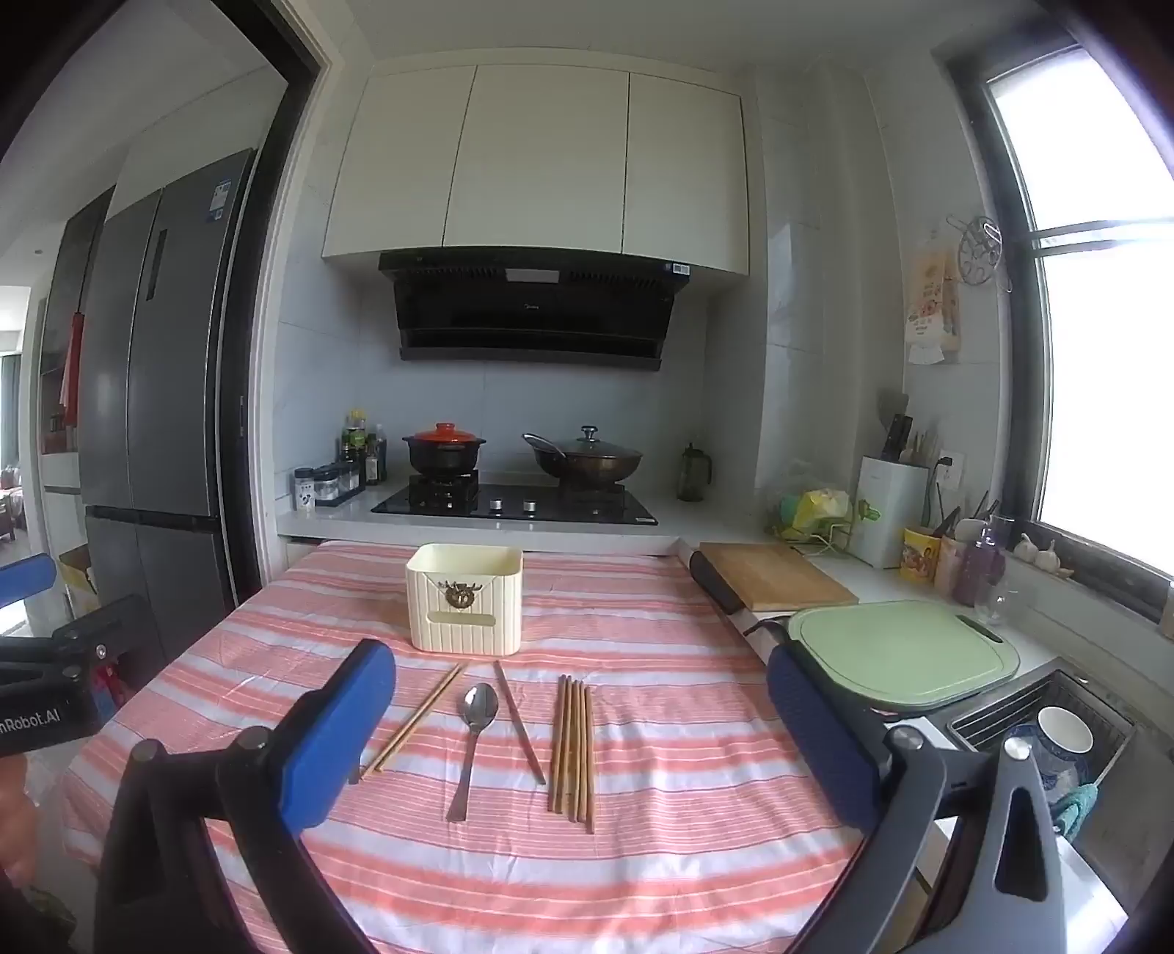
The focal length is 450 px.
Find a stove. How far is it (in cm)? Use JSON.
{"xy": [462, 494], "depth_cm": 125.9}
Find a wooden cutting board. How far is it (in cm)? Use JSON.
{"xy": [772, 577], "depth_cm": 75.9}
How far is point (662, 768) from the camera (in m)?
0.41
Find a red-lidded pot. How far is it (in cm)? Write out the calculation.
Pixel: (442, 452)
Edge pixels: (409, 457), (484, 442)
Apparent size = √((484 − 409)² + (457 − 442)²) = 76 px
Real size ≈ 22.5 cm
Depth = focal length × real size / apparent size = 450 × 22.5 / 76 = 133.2 cm
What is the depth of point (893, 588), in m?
0.76
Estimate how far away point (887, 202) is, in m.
0.81
